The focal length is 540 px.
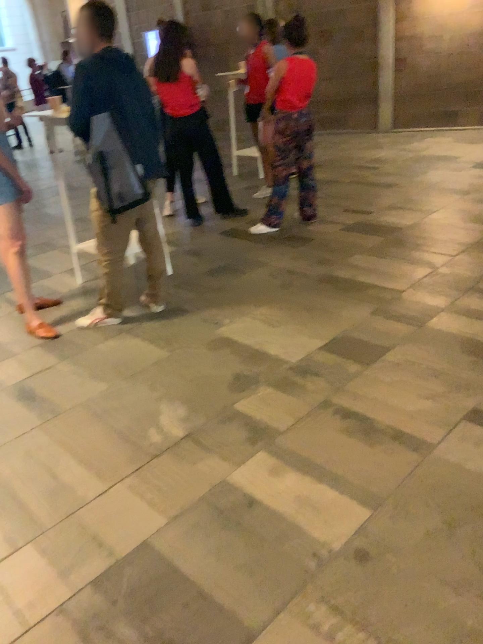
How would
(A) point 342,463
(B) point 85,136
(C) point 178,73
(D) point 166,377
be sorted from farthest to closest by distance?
(C) point 178,73 > (B) point 85,136 > (D) point 166,377 > (A) point 342,463

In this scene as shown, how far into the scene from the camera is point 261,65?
434 centimetres

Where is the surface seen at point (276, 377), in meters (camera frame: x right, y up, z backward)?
(0.17, -0.30, -2.56)

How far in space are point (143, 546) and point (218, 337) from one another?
1.41m

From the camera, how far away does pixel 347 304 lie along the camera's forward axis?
10.5ft

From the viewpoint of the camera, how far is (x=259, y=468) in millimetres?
2014

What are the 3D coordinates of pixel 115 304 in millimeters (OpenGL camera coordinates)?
(-756, 64, -3252)

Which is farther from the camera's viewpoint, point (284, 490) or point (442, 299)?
point (442, 299)

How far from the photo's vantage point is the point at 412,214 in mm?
4512

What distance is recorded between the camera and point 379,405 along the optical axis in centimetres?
228

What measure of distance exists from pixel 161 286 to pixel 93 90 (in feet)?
4.16

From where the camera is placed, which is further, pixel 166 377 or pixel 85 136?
pixel 85 136

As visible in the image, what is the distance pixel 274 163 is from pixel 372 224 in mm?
957

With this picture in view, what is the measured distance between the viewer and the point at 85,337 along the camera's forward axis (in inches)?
125

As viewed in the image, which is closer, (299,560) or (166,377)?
(299,560)

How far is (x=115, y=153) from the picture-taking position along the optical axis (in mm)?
2777

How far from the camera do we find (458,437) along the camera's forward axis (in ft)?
6.66

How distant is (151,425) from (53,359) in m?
0.95

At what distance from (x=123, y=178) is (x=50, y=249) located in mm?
2358

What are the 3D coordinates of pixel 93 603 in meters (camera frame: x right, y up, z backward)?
(-0.43, -0.84, -1.56)

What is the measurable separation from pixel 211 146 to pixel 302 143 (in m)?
0.88

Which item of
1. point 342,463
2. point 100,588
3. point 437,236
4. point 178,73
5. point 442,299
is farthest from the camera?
point 178,73

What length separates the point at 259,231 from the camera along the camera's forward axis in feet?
14.7
